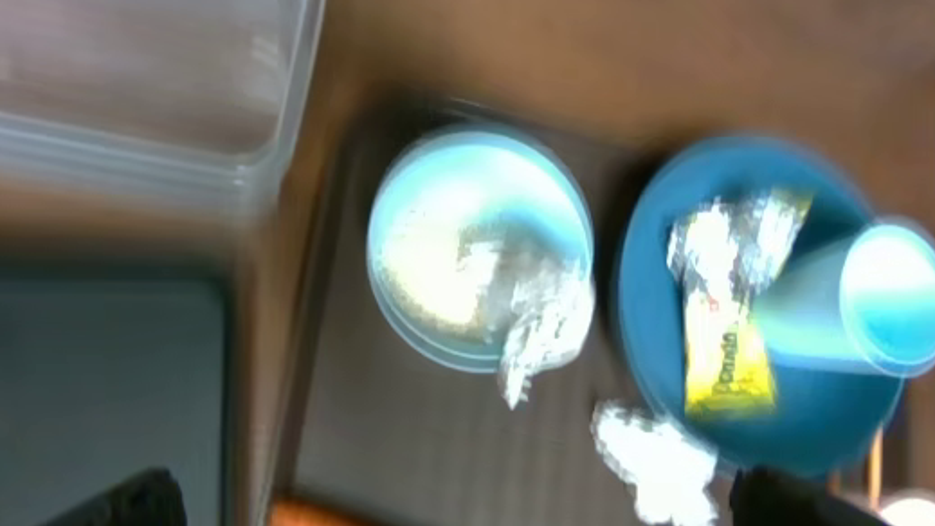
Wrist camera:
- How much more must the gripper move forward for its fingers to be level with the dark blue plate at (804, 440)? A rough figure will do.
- That'd be 20 centimeters.
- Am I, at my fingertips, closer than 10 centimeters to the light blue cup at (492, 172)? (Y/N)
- N.
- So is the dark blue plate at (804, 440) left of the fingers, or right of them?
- For the dark blue plate at (804, 440), it's right.
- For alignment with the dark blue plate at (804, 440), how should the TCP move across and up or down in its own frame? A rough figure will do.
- It's 21 centimeters right and 16 centimeters down.
